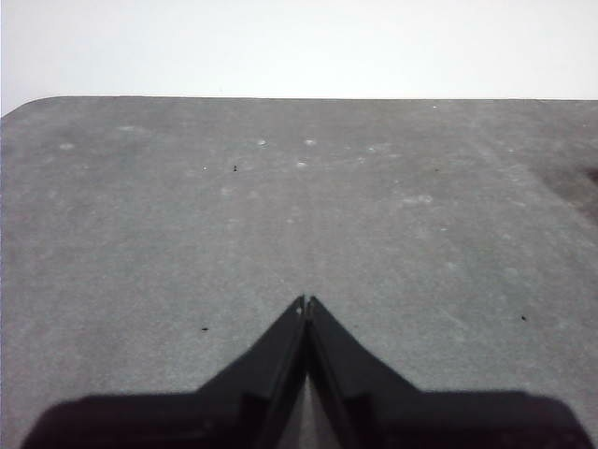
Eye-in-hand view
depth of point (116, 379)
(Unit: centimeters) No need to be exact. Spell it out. twenty-four centimetres
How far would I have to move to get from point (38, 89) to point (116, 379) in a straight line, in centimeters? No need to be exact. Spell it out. sixty-three centimetres
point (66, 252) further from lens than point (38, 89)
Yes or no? no
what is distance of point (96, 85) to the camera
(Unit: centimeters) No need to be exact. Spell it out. seventy centimetres
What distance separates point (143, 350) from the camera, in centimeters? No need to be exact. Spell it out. twenty-six centimetres
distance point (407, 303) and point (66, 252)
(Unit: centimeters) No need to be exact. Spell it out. twenty-seven centimetres
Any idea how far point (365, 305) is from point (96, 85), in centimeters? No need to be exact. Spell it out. sixty-two centimetres
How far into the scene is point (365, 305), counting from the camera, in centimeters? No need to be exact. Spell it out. thirty centimetres
